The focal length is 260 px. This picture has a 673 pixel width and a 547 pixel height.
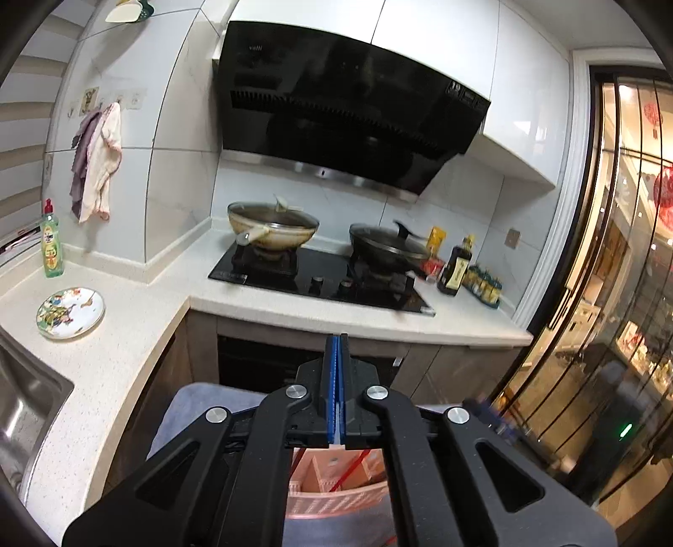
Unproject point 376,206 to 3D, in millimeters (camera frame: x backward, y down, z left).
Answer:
(-1172, -310, -181)

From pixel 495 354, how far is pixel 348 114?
3.540 feet

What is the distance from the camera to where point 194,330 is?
2.129ft

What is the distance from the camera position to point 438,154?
88.7cm

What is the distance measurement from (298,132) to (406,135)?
404 millimetres

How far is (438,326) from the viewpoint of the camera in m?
0.800

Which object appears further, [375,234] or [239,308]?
[375,234]

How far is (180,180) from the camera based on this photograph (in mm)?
663

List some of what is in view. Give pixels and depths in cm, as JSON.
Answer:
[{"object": "red stick", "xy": [348, 471], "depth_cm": 27.8}]

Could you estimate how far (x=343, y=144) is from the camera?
91.8 cm

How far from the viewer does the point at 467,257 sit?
40.22 inches

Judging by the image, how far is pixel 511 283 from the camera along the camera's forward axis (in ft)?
3.524

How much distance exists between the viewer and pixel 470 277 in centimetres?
125.0

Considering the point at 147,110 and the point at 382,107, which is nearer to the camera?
the point at 147,110

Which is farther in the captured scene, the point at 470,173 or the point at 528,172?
the point at 470,173

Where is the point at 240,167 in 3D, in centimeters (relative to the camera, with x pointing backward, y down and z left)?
(-101.3, -46.2, 42.3)

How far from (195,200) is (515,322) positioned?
146.8 cm

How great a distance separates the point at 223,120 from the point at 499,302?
1485 millimetres
